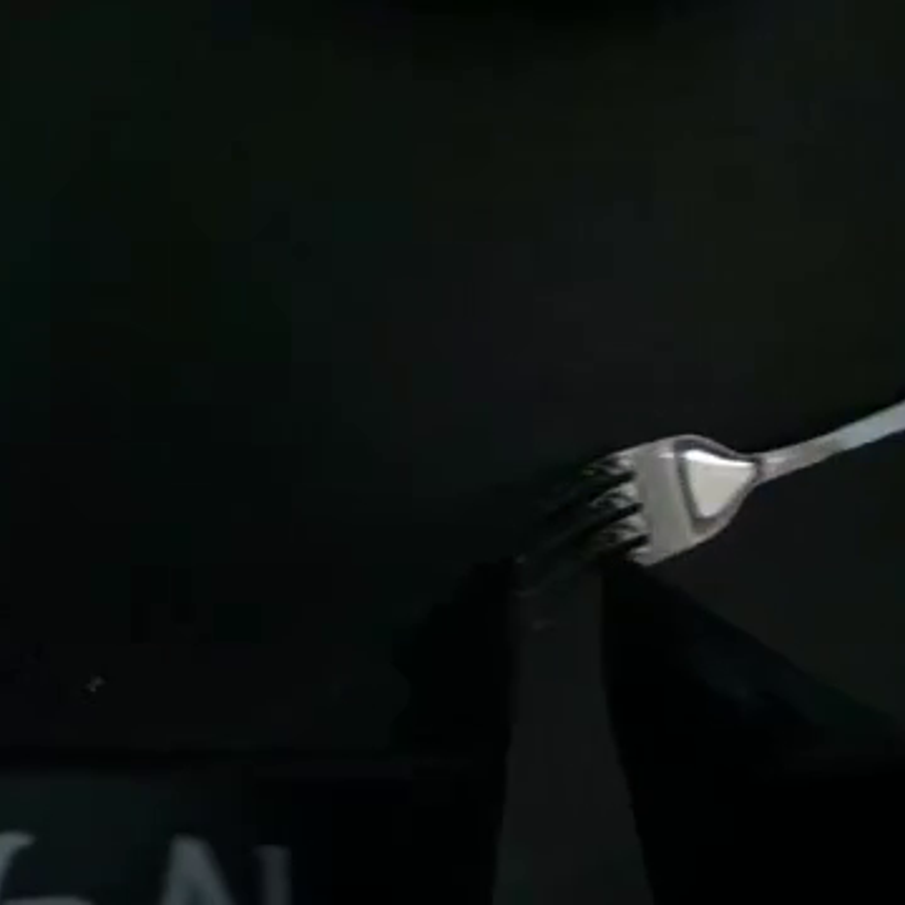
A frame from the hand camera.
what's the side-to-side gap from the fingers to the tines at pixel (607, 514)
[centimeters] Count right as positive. +0.9
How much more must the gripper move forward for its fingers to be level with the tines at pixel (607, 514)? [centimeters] 3.5
